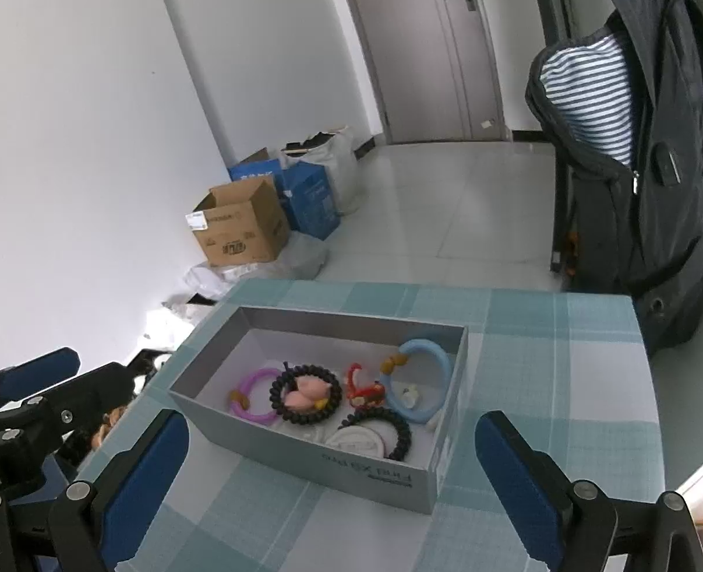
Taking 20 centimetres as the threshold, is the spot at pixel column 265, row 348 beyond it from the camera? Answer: yes
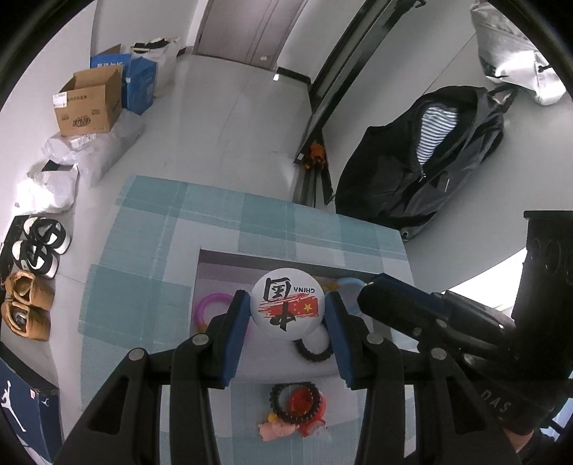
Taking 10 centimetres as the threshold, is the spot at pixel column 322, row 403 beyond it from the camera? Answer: yes
